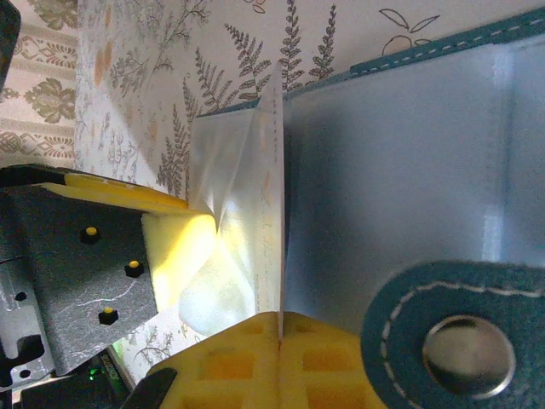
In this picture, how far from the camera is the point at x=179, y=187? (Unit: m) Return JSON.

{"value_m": 0.194}

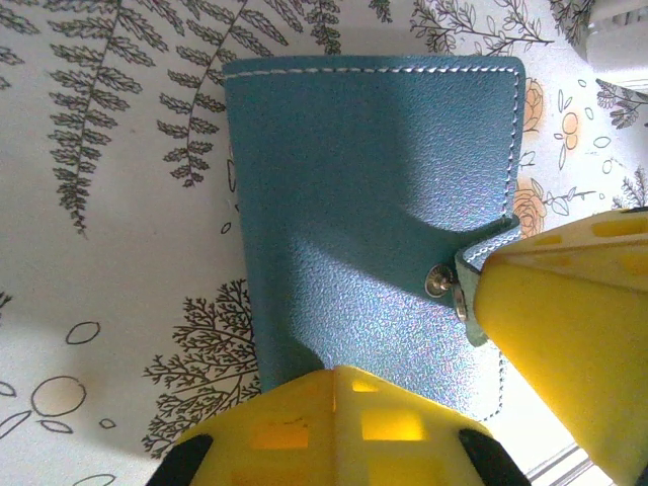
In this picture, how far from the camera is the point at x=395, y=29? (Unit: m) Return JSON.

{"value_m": 0.101}

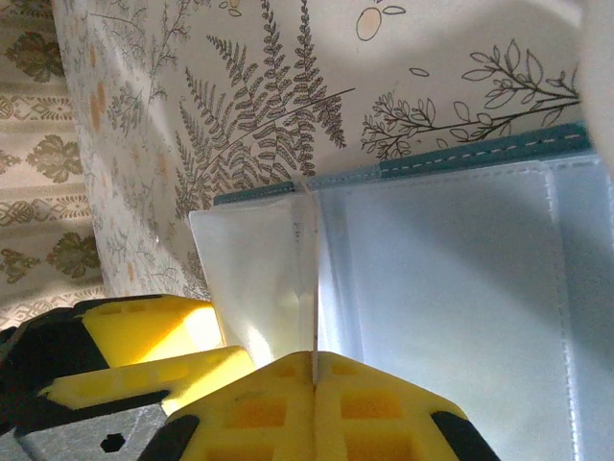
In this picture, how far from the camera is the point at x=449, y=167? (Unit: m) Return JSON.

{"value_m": 0.085}

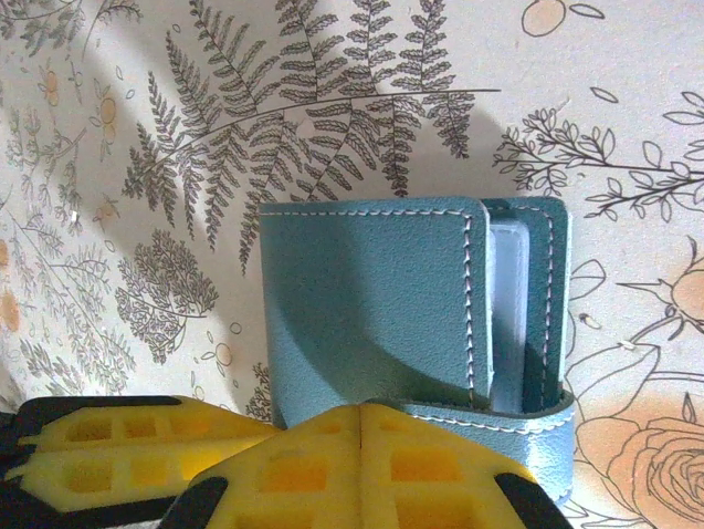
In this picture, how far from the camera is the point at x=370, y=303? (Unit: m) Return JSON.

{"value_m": 0.101}

